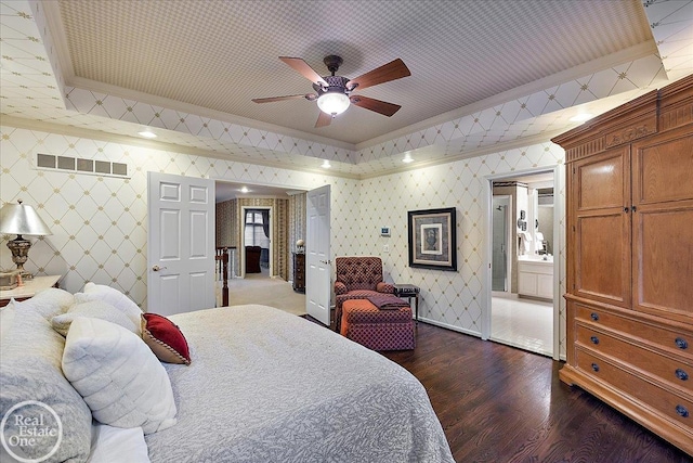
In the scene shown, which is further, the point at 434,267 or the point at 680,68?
the point at 434,267

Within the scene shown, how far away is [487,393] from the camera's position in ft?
8.59

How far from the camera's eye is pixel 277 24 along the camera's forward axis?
2.10 meters

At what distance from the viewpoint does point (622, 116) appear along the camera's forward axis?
7.44ft

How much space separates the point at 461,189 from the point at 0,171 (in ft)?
16.3

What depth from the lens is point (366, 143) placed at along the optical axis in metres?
4.71

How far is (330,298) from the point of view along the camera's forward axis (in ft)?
15.8

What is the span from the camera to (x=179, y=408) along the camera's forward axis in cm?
121

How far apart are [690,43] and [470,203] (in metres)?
2.41

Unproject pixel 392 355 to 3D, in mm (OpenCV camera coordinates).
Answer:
(512, 1373, 3461)

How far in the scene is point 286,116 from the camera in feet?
12.3

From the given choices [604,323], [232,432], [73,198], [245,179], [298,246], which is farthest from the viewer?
[298,246]

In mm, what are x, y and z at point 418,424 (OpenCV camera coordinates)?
(330, 882, 1425)

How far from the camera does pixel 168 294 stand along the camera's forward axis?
11.7ft

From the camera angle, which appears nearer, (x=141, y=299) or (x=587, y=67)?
(x=587, y=67)

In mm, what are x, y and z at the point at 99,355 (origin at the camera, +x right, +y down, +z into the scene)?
(-817, 407, 1027)

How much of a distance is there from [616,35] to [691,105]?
71cm

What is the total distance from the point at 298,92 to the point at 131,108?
65.3 inches

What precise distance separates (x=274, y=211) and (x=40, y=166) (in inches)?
236

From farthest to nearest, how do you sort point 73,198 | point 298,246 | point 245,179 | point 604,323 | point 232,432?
point 298,246
point 245,179
point 73,198
point 604,323
point 232,432

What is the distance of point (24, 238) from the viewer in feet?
9.78

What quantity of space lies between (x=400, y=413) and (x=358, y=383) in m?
0.23

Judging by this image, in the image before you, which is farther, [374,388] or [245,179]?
[245,179]
